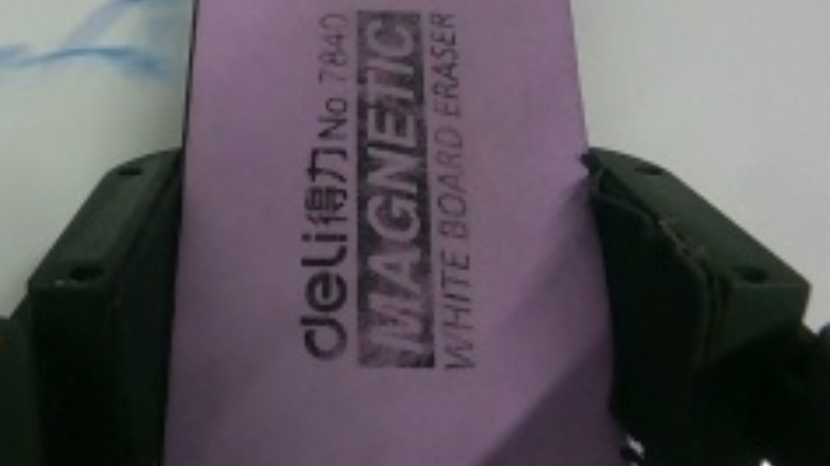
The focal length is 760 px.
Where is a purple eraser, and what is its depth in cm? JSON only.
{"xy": [393, 439], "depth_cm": 7.5}
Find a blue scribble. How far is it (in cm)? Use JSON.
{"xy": [145, 57], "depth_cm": 13.4}
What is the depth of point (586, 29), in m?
0.135
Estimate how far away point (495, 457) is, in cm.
7.5
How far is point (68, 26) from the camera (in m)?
0.136
